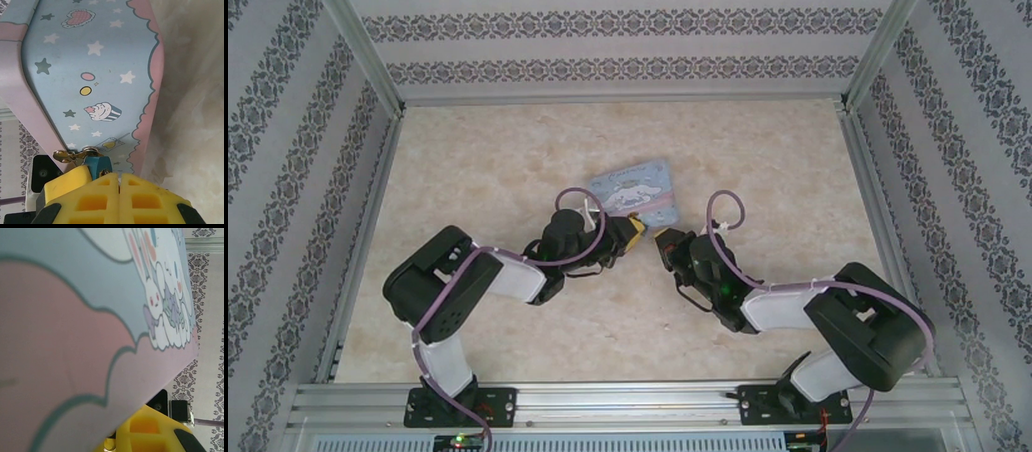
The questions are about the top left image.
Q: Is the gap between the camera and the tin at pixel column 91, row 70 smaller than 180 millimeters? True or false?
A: true
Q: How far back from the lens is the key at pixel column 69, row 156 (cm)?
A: 12.9
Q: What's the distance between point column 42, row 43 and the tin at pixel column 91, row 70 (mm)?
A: 23
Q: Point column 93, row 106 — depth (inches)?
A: 3.8
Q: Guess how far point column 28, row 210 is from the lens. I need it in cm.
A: 18.4
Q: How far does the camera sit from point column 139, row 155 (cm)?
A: 14.0
